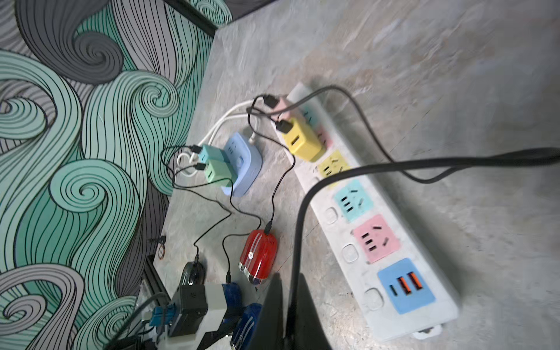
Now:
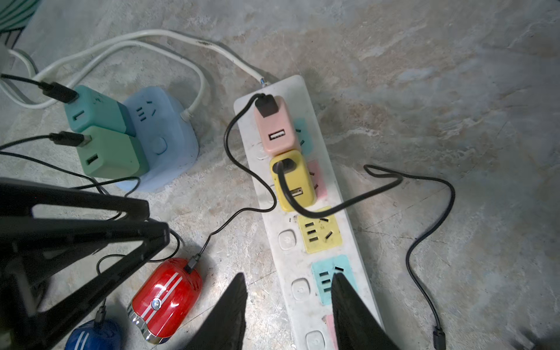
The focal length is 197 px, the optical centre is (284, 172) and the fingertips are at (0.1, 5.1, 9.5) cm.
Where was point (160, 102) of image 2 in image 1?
[237, 141]
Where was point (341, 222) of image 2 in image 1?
[347, 157]
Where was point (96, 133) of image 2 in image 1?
[210, 161]
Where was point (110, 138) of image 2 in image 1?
[216, 163]
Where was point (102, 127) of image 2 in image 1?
[212, 159]
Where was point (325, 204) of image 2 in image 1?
[333, 149]
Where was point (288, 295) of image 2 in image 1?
[323, 223]
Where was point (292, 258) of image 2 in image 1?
[320, 196]
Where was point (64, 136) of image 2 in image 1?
[198, 164]
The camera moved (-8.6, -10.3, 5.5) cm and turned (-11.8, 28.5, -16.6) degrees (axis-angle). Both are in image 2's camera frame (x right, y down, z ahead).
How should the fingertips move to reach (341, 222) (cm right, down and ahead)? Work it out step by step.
In image 1: (347, 157)
Lens distortion: small
Corrected for the turn = (347, 157) rotated by (11.8, -28.5, 16.6) degrees = (256, 121)
Shift in y = 121 − 222 = -101 px
Pixels from centre = 121 − 172 = -51 px
Depth = (focal length × move down − pixels from centre × move ahead) / shift = (197 × (-10.3) − (-51) × 5.5) / (-101) = (-2029.1 − (-280.5)) / (-101) = -1748.6 / (-101) = 17.3 cm
Right of the camera ≈ 5.0 cm
Down from the camera ≈ 4.1 cm
From the fingertips = (right, down, depth) − fingertips = (5.0, 4.1, 17.3) − (0.1, 5.1, 9.5) = (4.9, -1.0, 7.8) cm
Would closing now pinch that exact spot? no
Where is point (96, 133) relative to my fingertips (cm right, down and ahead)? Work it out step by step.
In image 1: (210, 161)
Lens distortion: small
Corrected for the turn = (210, 161) rotated by (11.8, -28.5, 16.6) degrees = (67, 54)
Shift in y = 54 − 133 = -79 px
Pixels from centre = 54 − 172 = -118 px
Depth = (focal length × move down − pixels from centre × move ahead) / shift = (197 × (-10.3) − (-118) × 5.5) / (-79) = (-2029.1 − (-649)) / (-79) = -1380.1 / (-79) = 17.5 cm
Right of the camera ≈ -16.8 cm
Down from the camera ≈ -3.3 cm
From the fingertips = (right, down, depth) − fingertips = (-16.8, -3.3, 17.5) − (0.1, 5.1, 9.5) = (-16.9, -8.4, 8.0) cm
Would closing now pinch that exact spot? no
